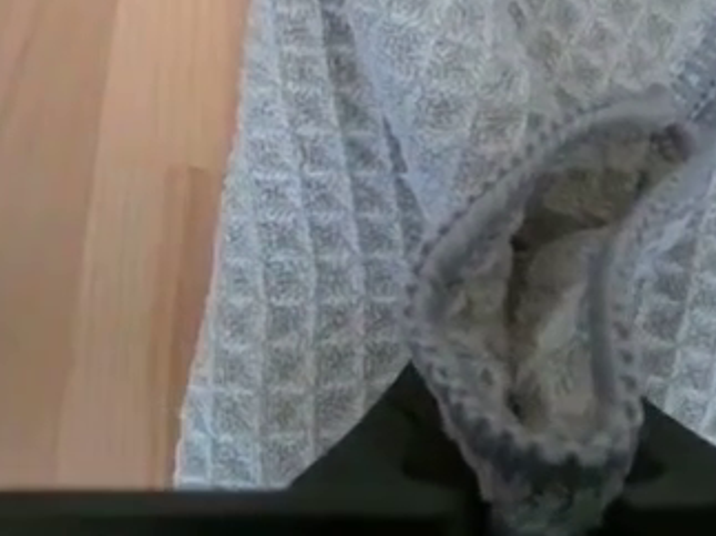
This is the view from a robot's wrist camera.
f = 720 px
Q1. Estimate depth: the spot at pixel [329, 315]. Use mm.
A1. The spot at pixel [329, 315] sits about 115 mm away.

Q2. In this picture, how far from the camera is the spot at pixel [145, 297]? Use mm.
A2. Close to 130 mm.

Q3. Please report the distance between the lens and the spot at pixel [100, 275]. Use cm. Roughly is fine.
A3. About 13 cm.

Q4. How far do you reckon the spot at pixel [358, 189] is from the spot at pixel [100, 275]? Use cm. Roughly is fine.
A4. I get 5 cm.

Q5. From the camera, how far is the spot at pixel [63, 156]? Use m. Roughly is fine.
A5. Around 0.13 m.

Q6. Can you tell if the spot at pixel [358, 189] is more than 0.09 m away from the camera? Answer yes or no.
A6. yes

